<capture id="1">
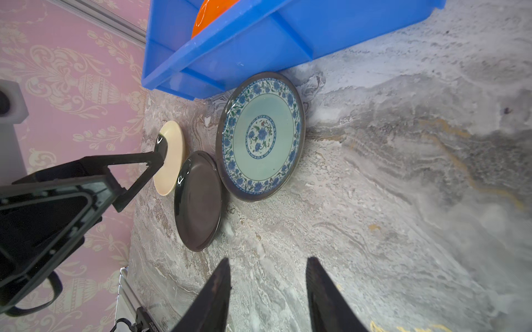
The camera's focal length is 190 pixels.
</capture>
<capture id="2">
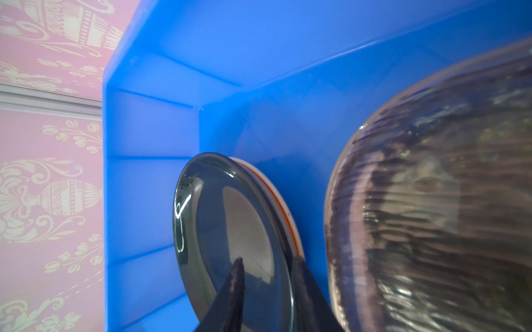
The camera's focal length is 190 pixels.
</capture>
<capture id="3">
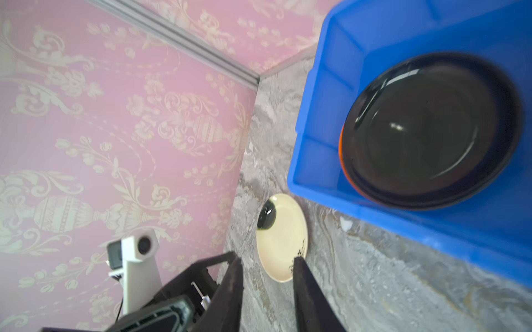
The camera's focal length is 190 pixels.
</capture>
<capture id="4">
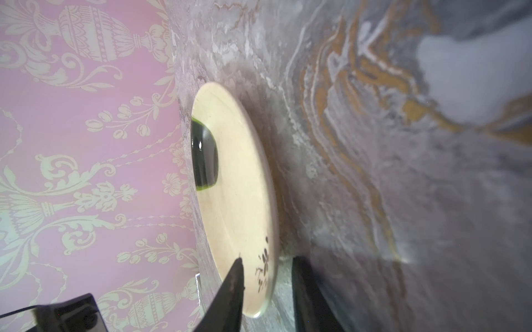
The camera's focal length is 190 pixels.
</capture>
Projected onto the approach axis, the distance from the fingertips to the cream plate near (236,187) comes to 5.9 centimetres.
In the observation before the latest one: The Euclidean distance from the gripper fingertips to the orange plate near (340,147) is 21.9 centimetres.
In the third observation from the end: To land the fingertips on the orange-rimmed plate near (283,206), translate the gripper 1.0 centimetres to the right, 1.3 centimetres up and 3.1 centimetres forward.
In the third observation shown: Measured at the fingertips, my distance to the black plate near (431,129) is 21.8 centimetres.
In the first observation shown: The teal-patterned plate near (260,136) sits 17.3 centimetres from the gripper's fingertips.
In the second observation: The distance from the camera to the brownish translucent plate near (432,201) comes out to 8.2 centimetres.
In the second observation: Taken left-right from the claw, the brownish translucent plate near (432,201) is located 7.3 centimetres to the right.
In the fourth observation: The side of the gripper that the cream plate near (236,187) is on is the left.
